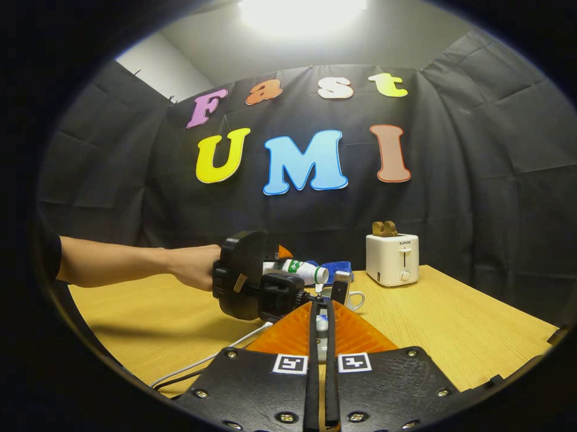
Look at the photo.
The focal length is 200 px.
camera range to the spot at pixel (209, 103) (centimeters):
104.6
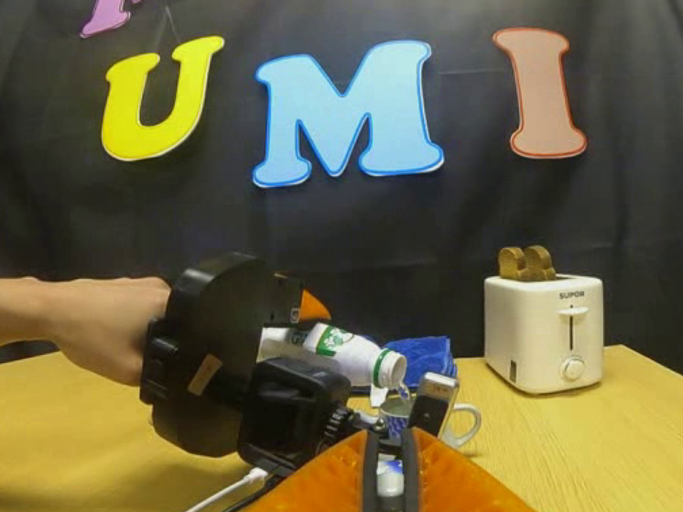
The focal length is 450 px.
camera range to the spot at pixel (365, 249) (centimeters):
76.9
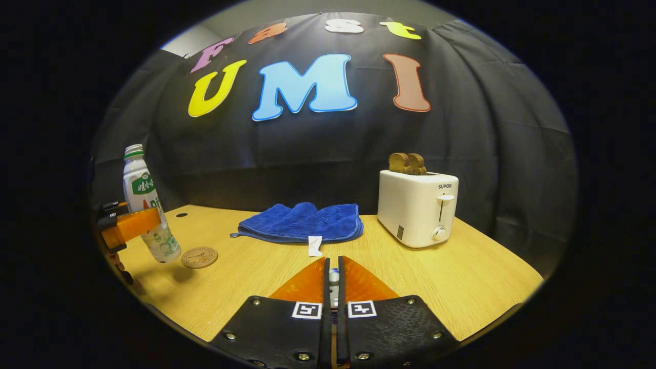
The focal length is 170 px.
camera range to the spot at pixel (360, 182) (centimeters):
50.9
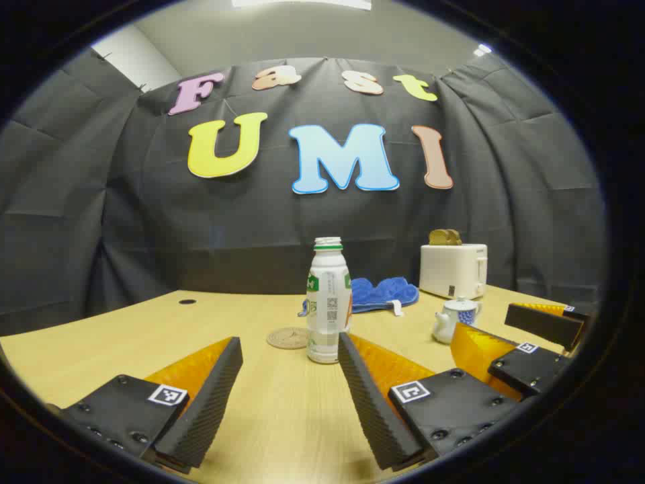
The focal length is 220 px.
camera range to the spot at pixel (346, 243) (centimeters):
58.7
